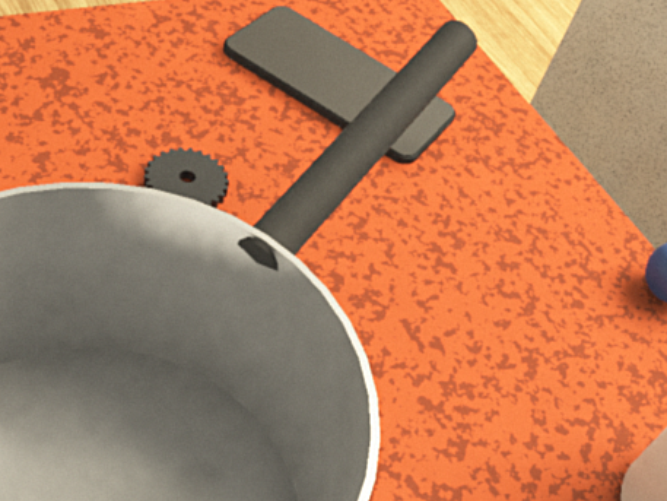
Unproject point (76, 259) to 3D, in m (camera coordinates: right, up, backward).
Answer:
(-0.113, -0.004, -0.416)

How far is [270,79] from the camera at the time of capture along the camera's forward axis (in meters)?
0.63

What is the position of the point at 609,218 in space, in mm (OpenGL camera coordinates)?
(187, 22, -627)

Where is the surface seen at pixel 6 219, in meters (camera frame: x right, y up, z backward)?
(-0.131, 0.012, -0.382)

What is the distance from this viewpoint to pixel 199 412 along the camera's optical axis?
1.497ft

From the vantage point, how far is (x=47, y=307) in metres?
0.43

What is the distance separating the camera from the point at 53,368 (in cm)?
45.4

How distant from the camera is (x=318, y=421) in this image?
0.41 metres

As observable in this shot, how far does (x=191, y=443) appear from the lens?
0.45 metres

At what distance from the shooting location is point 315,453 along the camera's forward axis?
41.2 centimetres

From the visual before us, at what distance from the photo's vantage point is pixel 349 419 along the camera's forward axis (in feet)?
1.22

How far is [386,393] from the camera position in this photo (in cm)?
49.3
